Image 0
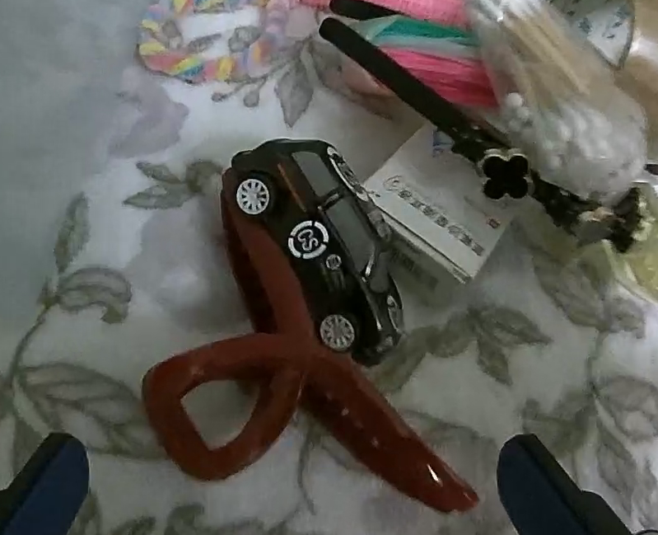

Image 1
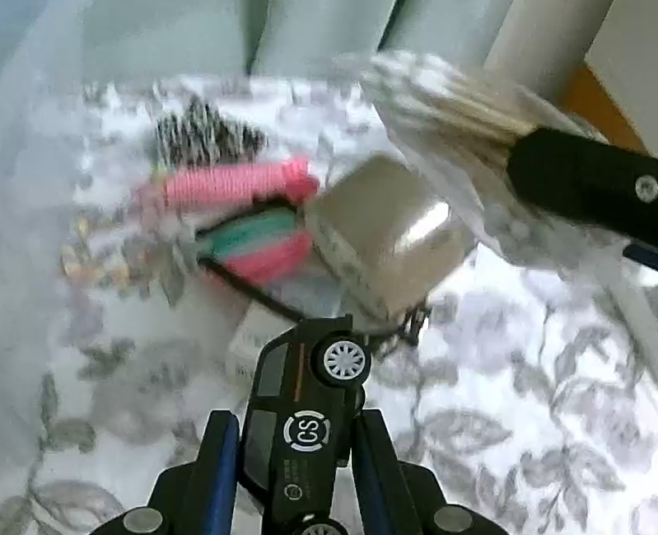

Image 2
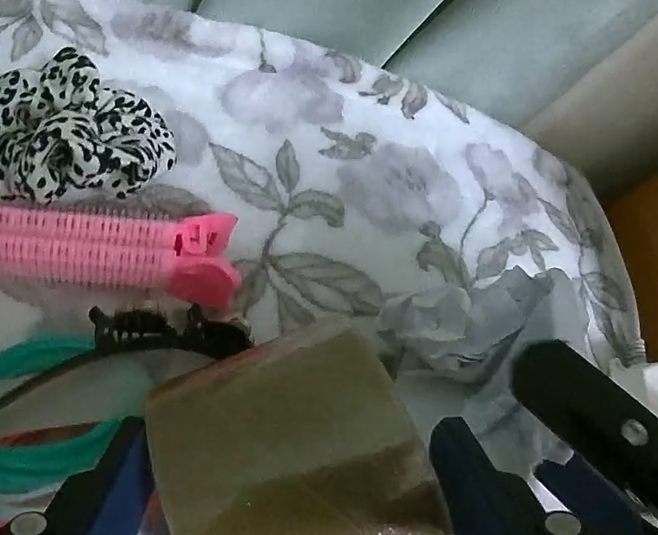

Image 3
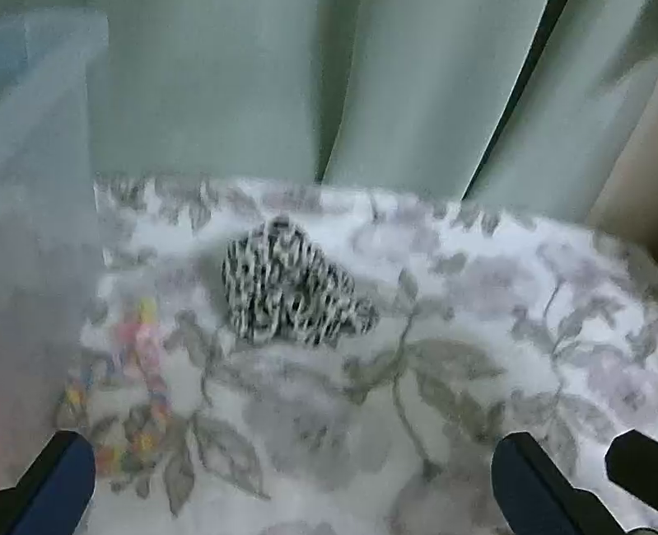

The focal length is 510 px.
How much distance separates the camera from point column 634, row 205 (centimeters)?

39.3

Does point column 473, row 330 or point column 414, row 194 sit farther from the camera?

point column 414, row 194

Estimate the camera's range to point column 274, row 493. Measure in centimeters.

22.1

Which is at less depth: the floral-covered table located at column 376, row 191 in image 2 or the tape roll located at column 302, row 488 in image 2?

tape roll

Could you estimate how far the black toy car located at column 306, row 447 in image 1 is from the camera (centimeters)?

10.7

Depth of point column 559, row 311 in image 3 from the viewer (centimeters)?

33.3

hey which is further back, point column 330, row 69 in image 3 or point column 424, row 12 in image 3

point column 330, row 69 in image 3

